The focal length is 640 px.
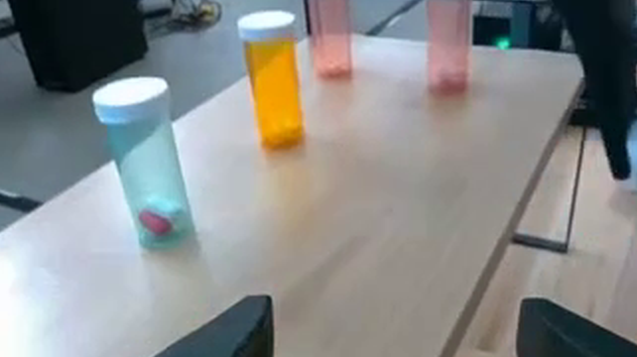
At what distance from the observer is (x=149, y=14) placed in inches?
162.75

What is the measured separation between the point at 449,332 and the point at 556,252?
11.51 inches

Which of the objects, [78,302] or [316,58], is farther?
[316,58]

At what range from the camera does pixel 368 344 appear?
19.5 cm

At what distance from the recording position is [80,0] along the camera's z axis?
324.1 cm

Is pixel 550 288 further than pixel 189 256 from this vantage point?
Yes

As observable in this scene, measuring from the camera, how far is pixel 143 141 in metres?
0.239

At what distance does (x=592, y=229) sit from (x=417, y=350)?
337mm

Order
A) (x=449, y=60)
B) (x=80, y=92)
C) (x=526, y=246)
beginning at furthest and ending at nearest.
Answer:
1. (x=80, y=92)
2. (x=526, y=246)
3. (x=449, y=60)

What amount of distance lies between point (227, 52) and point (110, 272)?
3.485 meters

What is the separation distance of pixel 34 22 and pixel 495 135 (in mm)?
3328

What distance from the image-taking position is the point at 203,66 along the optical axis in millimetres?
3463

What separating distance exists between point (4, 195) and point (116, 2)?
137.1 centimetres

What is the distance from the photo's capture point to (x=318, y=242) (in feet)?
0.809

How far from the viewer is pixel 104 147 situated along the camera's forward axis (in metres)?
2.725

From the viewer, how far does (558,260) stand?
0.450m

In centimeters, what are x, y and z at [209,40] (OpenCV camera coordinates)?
(-63.3, -80.0, 384.0)

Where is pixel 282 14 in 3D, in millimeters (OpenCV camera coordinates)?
(-16, -76, 305)

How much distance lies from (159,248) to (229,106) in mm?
138

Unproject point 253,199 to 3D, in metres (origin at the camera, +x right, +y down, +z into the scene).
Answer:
(-0.028, 0.009, 0.279)

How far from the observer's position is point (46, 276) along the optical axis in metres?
0.244

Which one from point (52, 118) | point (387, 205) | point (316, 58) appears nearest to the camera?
point (387, 205)

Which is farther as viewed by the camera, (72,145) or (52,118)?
(52,118)
